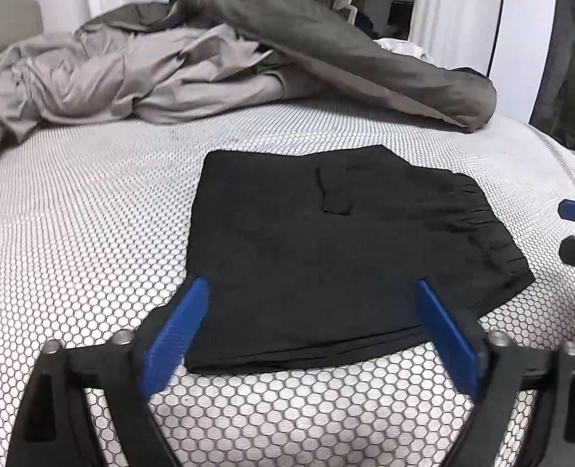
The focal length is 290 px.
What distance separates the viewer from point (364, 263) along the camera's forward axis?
11.18 inches

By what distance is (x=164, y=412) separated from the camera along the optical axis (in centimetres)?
16.7

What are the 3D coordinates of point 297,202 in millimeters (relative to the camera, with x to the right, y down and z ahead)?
(13, -39, 364)

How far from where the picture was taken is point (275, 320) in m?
0.24

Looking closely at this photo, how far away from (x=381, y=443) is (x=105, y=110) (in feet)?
2.85

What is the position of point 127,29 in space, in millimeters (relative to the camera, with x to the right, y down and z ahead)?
(-622, -728, 733)

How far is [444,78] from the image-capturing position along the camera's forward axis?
609 mm

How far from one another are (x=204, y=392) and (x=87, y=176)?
17.02 inches

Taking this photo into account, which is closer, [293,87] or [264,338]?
[264,338]

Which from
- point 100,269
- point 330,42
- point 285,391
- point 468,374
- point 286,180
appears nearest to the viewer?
point 468,374

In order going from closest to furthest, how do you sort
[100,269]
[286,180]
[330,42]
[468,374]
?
[468,374] < [100,269] < [286,180] < [330,42]

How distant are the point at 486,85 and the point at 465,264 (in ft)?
2.44

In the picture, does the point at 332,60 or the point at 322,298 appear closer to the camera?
the point at 322,298

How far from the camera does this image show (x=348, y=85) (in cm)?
66.9

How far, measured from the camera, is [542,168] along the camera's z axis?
518mm

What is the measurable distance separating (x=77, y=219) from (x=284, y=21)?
2.285ft

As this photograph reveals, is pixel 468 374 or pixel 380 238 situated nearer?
pixel 468 374

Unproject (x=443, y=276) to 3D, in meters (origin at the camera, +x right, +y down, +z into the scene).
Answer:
(0.163, 0.049, 0.269)

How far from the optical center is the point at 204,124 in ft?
2.06

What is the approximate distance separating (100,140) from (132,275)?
462 millimetres

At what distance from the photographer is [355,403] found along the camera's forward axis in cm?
18.7

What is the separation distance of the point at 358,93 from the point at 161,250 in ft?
2.10

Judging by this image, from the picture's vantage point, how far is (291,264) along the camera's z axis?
0.28 meters
